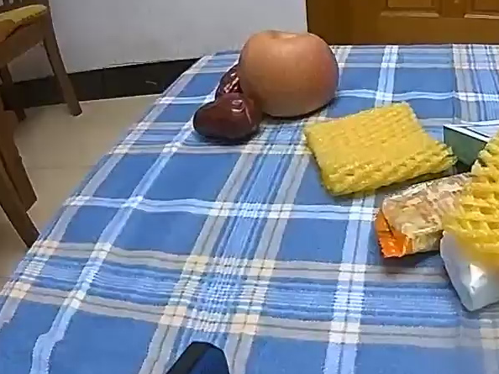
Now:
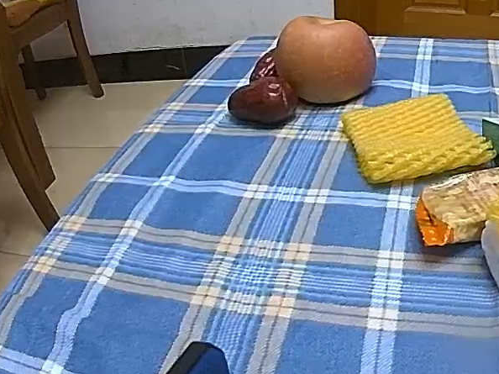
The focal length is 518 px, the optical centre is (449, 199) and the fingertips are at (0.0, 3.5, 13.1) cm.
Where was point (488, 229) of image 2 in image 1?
[446, 238]
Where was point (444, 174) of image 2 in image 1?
[404, 183]
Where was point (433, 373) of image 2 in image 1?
out of view
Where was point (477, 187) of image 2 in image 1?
[436, 195]
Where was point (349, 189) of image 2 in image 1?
[312, 203]
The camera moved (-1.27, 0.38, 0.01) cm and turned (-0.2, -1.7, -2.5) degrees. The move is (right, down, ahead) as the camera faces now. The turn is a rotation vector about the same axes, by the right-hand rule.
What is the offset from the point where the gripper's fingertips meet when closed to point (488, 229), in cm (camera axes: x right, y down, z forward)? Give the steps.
Match in image 1: (446, 238)
Lens distortion: small
Corrected for the turn = (446, 238) rotated by (0.2, 1.7, 2.5) degrees = (460, 236)
Parallax in x = 460 - 488 = -28 px
Pixels from centre = 460 - 449 = 11 px
Depth = (focal length * move right - pixels from centre * move ahead) / parallax = (518 * (-1.27) - 11 * 0.01) / (-28) = (-657.86 - 0.11) / (-28) = -657.97 / (-28) = 23.5 cm
Right of the camera = (x - centre x) * depth / focal length = (488 - 449) * 23.5 / 518 = 1.8 cm
Down from the camera = (y - centre y) * depth / focal length = (229 - 199) * 23.5 / 518 = 1.4 cm
Offset = (right, down, depth) - fingertips = (1.8, 1.4, 23.5) - (0.0, 3.5, 13.1) = (1.8, -2.1, 10.4) cm
Would the fingertips close on that exact spot? no
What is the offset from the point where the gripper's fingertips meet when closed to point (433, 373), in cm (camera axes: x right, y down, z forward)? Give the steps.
Match in image 1: out of view, so can't triangulate
Depth ~ 19.7 cm
Right of the camera ~ -0.6 cm
Down from the camera ~ 6.9 cm
Offset = (right, down, depth) - fingertips = (-0.6, 6.9, 19.7) - (0.0, 3.5, 13.1) = (-0.6, 3.4, 6.6) cm
Would the fingertips close on that exact spot? no
